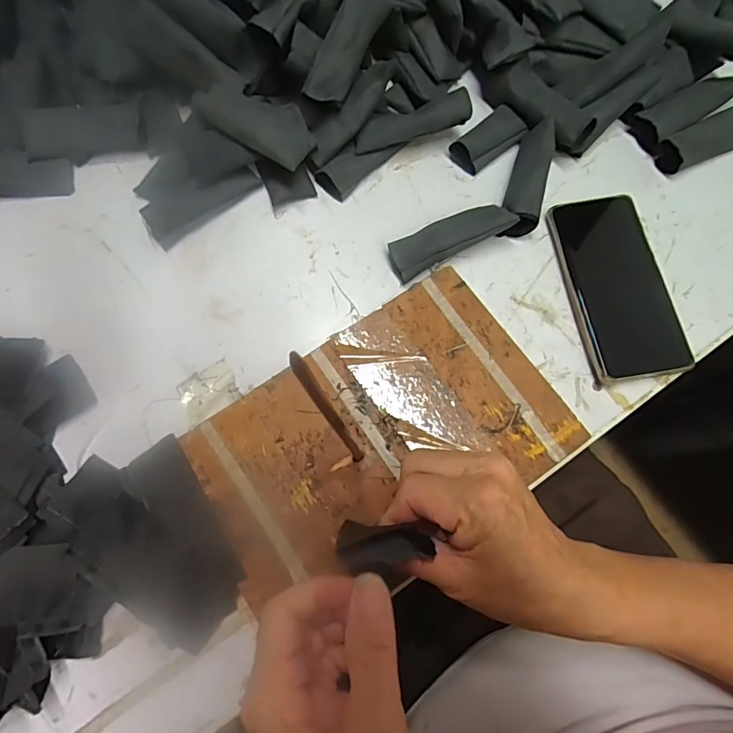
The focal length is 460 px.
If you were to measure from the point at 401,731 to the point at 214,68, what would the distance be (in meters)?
0.468

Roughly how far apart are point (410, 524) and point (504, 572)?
4.8 centimetres

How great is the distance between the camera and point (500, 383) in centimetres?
36.0

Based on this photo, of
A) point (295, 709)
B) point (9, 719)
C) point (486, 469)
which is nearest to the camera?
point (295, 709)

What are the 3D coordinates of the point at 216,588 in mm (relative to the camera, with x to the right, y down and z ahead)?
(-105, 155, 324)

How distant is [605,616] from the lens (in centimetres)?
21.4

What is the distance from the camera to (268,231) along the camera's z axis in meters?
0.413

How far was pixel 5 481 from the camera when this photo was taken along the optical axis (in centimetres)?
32.5

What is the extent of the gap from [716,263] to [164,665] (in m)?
0.530

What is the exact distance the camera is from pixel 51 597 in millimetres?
307

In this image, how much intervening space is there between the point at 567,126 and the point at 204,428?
0.387 meters

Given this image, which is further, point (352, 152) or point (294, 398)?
point (352, 152)

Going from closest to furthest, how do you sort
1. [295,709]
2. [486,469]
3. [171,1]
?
[295,709] < [486,469] < [171,1]

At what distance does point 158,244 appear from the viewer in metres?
0.410

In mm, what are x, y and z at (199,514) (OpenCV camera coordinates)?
(-122, 108, 337)

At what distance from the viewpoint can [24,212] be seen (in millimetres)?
424

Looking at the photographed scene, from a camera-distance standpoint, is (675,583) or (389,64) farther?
(389,64)

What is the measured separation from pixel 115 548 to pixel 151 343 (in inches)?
6.27

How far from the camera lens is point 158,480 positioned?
1.144ft

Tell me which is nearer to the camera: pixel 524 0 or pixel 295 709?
pixel 295 709

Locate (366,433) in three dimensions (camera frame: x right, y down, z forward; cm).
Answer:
(0.0, 5.0, 34.9)

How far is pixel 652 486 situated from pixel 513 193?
738mm

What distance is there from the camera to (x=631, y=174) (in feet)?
1.382
